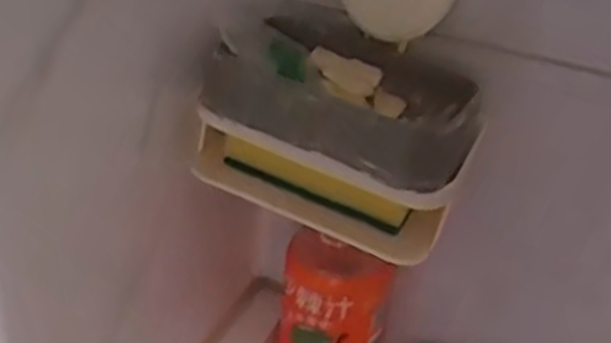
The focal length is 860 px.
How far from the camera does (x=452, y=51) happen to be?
0.443 metres

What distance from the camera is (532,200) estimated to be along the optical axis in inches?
18.31

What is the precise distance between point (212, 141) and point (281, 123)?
0.065 m

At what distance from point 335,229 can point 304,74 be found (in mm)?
80

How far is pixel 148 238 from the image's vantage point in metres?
0.468

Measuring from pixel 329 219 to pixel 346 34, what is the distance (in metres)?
0.097

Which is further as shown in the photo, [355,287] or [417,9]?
[355,287]

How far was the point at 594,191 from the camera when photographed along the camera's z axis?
44.6 cm

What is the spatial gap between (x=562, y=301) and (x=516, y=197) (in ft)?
0.242

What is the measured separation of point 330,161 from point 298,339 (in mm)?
161

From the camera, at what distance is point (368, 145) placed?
378mm

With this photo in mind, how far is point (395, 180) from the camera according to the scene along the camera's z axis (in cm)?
37.7

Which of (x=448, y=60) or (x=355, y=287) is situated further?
(x=355, y=287)

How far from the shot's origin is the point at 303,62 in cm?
43.6

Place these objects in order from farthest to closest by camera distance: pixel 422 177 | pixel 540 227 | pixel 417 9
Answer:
pixel 540 227, pixel 417 9, pixel 422 177

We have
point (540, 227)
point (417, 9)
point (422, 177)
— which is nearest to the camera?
point (422, 177)

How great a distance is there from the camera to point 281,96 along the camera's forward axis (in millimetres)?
385

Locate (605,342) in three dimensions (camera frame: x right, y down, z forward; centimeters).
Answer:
(17.4, 9.9, 49.6)

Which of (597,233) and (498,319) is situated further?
(498,319)

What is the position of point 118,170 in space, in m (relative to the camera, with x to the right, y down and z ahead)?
(-0.094, -0.001, 0.432)

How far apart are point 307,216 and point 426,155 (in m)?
0.075

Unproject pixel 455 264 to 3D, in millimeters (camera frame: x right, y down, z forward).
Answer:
(89, 55, 509)

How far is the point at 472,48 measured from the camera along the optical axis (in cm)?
44.0
